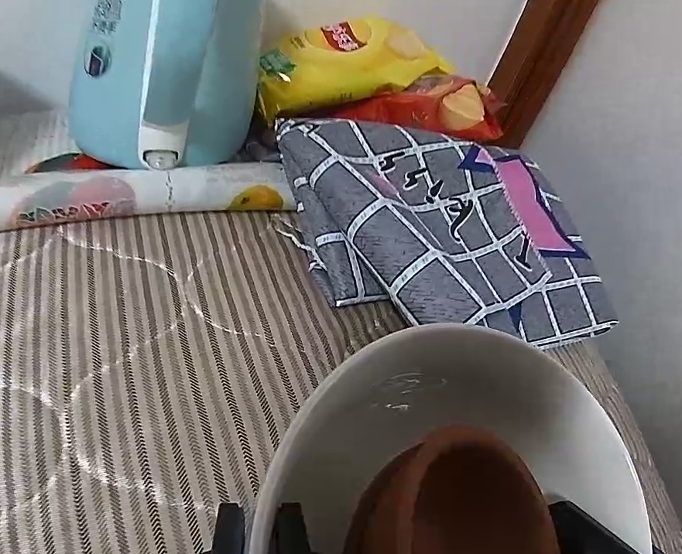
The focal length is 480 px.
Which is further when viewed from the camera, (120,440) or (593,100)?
(593,100)

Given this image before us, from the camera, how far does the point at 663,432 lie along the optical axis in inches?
16.68

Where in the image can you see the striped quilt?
(33,360)

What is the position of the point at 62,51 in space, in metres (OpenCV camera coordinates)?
(-0.236, -0.228, 0.353)

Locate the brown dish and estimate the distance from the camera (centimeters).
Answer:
[474, 540], 11.7 centimeters

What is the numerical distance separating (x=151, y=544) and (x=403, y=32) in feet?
1.471

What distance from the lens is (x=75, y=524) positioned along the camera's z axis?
0.153 m

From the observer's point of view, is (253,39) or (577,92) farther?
(577,92)

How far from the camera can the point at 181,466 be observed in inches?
7.45

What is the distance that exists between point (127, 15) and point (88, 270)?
6.65 inches

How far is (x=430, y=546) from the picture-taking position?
0.115 m

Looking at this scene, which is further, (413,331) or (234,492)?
(234,492)

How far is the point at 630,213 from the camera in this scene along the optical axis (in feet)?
1.552

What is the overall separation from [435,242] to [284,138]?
11.8cm

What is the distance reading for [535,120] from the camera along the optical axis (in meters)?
0.583

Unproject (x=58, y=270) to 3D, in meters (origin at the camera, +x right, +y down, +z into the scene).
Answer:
(-0.162, -0.011, 0.244)

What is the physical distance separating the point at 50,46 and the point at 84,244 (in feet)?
0.772

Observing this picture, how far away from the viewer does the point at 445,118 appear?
38.6cm

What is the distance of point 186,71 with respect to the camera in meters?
0.235

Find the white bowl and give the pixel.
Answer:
[428,391]
